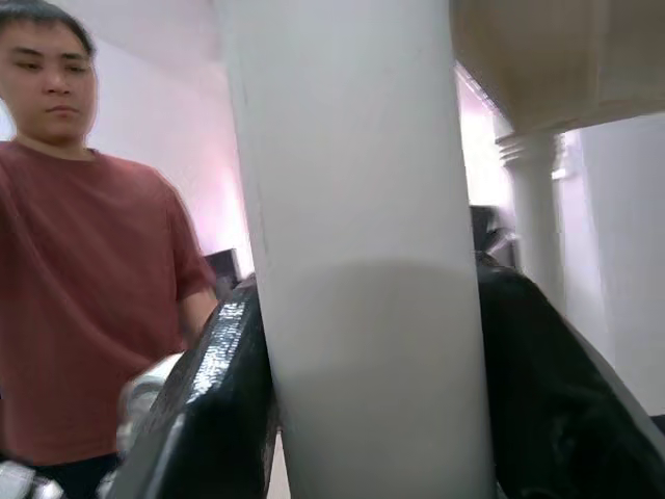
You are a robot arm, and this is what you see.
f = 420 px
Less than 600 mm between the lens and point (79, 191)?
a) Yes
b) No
b) No
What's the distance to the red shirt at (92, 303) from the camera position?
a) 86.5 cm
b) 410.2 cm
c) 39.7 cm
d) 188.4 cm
a) 86.5 cm
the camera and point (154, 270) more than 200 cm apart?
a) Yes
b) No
b) No
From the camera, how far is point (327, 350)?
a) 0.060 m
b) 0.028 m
a) 0.060 m
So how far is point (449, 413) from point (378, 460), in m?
0.013 m
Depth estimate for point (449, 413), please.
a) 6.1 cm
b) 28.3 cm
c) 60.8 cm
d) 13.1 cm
a) 6.1 cm
